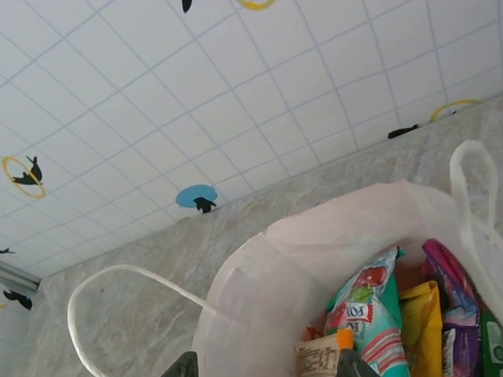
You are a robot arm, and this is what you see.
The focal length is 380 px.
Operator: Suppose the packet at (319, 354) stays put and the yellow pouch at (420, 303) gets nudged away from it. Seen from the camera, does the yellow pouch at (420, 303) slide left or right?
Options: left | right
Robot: right
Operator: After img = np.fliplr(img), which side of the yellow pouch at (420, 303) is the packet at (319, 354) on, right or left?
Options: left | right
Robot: right
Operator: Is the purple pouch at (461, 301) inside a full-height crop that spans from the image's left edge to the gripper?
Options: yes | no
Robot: no
